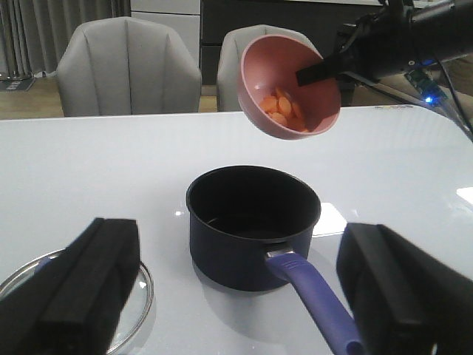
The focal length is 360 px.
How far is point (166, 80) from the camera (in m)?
1.327
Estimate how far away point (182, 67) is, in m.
1.296
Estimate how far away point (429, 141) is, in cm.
89.6
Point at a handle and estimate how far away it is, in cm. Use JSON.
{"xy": [314, 296], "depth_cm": 30.7}
